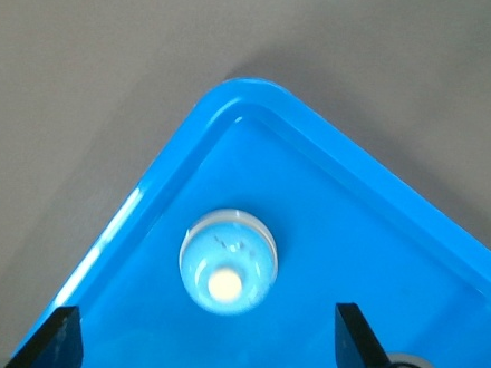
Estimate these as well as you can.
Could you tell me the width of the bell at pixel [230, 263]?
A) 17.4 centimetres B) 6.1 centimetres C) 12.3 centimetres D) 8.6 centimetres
B)
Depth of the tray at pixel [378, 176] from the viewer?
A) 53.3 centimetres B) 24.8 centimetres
B)
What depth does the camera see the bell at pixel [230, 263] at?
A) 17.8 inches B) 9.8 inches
B)
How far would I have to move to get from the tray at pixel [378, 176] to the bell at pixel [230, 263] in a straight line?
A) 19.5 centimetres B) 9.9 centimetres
B)
